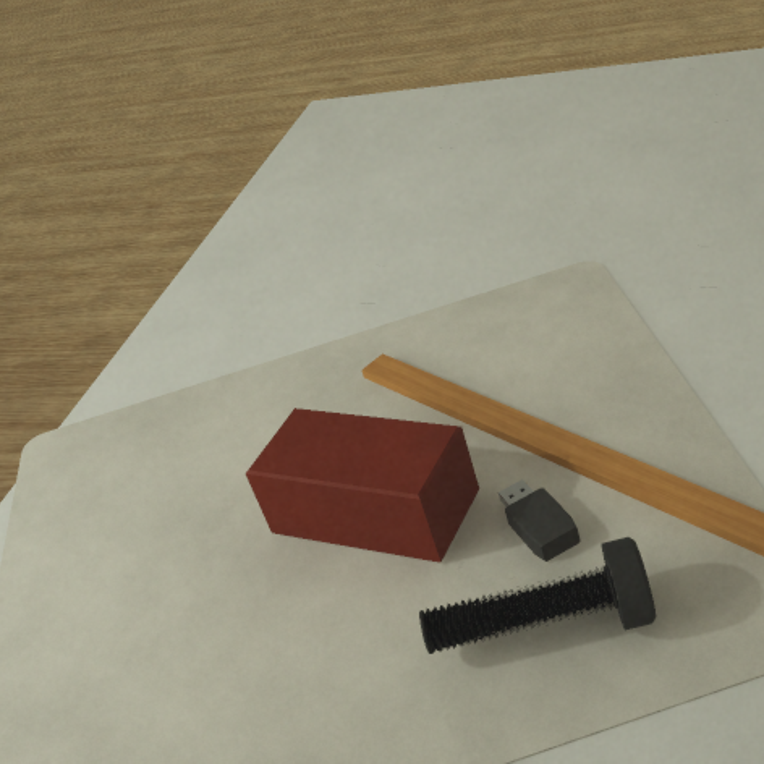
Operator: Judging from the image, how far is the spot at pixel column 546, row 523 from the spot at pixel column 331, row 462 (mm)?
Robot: 89
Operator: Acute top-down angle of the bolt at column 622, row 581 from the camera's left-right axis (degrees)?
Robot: 4
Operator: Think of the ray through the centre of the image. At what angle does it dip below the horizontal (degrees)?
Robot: 35
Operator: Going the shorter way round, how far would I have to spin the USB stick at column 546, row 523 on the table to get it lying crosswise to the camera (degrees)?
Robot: 66
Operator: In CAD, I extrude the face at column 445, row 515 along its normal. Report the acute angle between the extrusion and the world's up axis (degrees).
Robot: 90
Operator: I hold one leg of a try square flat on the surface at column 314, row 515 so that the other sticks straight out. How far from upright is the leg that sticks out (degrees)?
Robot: 90
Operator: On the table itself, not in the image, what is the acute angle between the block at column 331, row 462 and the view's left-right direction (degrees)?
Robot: 26
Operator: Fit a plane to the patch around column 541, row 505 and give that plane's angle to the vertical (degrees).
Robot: 90
